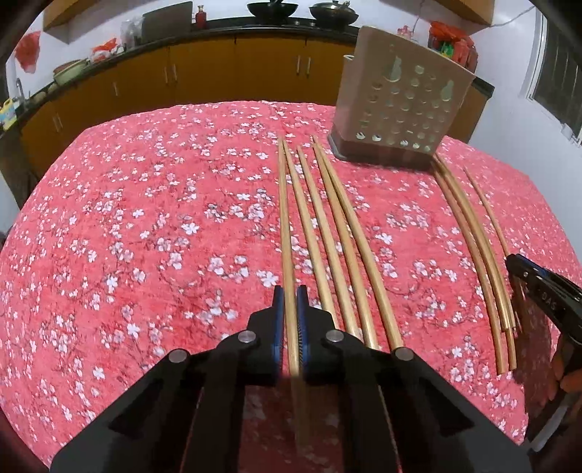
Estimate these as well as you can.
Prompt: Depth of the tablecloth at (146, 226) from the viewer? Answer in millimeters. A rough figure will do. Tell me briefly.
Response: About 150 millimetres.

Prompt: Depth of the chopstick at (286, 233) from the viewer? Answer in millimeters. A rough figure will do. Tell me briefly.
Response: About 157 millimetres.

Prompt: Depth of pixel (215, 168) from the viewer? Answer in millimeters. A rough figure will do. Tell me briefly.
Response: About 197 millimetres.

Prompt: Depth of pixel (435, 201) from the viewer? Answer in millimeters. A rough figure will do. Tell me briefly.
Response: About 202 millimetres.

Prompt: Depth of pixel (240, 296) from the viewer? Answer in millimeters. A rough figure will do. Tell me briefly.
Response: About 127 millimetres.

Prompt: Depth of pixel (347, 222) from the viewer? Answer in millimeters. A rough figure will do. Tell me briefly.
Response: About 170 millimetres.

